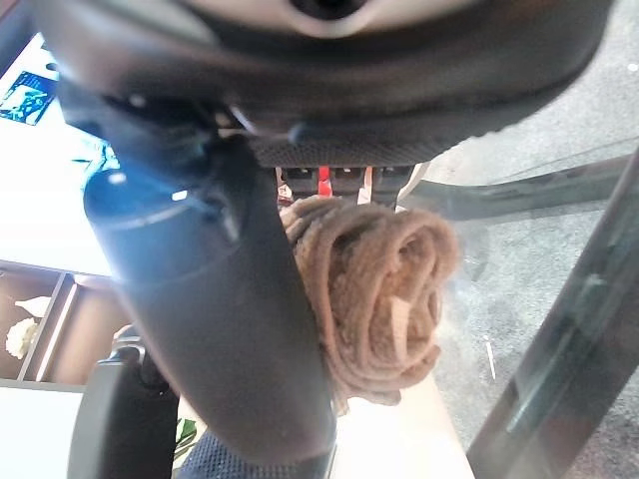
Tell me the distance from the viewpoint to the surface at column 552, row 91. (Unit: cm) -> 5.2
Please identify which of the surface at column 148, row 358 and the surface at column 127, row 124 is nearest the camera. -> surface at column 127, row 124
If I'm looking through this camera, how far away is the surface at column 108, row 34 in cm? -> 4.3
